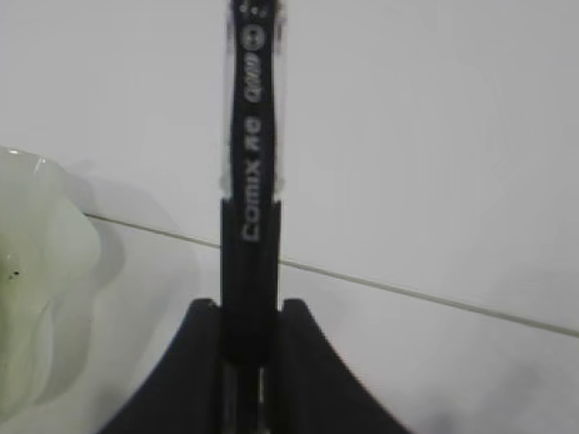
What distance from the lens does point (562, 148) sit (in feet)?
1.288

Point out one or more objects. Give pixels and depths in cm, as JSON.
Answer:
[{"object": "pen", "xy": [254, 138], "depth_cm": 8.9}]

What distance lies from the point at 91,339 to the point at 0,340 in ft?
0.166

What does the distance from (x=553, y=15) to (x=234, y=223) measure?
0.475 m

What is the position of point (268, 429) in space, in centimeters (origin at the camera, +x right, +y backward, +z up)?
(-0.4, -11.0, -3.7)

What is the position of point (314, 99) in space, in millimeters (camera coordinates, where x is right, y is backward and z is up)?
(18, -447, 86)

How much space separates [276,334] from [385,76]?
38.4 centimetres

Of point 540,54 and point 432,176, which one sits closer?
point 432,176

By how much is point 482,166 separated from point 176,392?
337mm

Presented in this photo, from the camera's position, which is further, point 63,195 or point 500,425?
point 63,195

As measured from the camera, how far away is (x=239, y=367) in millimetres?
105

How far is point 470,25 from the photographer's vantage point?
0.492 meters

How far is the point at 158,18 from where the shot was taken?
0.542 metres

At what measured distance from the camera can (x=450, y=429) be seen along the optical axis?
0.927 ft

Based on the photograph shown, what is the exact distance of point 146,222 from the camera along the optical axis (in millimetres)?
379

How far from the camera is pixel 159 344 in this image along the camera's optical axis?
32.1cm

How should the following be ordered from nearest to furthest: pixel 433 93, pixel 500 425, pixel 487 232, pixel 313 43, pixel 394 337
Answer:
pixel 500 425, pixel 394 337, pixel 487 232, pixel 433 93, pixel 313 43

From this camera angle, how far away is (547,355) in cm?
30.2
